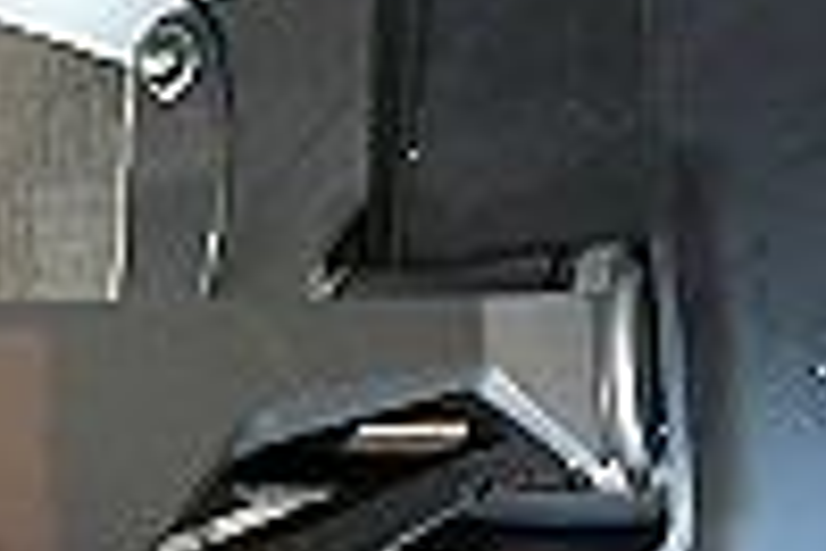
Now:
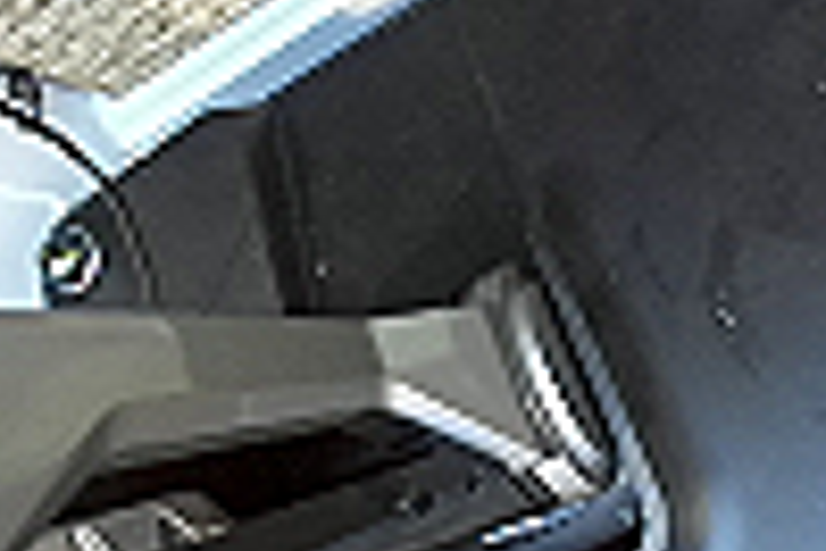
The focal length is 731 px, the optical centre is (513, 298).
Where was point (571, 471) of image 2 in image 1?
[619, 476]
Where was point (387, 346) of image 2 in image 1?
[494, 328]
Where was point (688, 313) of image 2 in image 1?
[782, 348]
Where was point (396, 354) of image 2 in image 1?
[499, 337]
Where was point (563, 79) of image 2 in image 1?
[739, 50]
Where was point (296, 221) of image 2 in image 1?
[405, 97]
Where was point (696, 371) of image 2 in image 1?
[770, 407]
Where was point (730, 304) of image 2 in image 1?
out of view
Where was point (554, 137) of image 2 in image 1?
[708, 111]
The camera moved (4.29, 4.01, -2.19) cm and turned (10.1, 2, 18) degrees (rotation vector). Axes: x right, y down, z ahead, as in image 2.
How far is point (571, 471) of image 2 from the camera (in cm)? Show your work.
In image 1: (619, 476)
Lens distortion: small
Without the rotation = (619, 476) rotated by (-10.1, -2, -18) degrees = (672, 576)
Disparity in y = 576 − 471 = 105 px
Pixels from centre = 576 − 298 = 278 px
Depth = (focal length × move down − pixels from centre × move ahead) ÷ disparity = (731 × 4.01 − 278 × (-2.19)) ÷ 105 = (2931.31 − (-608.82)) ÷ 105 = 3540.13 ÷ 105 = 33.7 cm
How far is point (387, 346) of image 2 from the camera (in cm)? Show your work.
In image 1: (494, 328)
Lens distortion: small
Without the rotation = (494, 328) rotated by (-10.1, -2, -18) degrees = (499, 466)
Disparity in y = 466 − 346 = 120 px
Pixels from centre = 466 − 298 = 168 px
Depth = (focal length × move down − pixels from centre × move ahead) ÷ disparity = (731 × 4.01 − 168 × (-2.19)) ÷ 120 = (2931.31 − (-367.92)) ÷ 120 = 3299.23 ÷ 120 = 27.5 cm
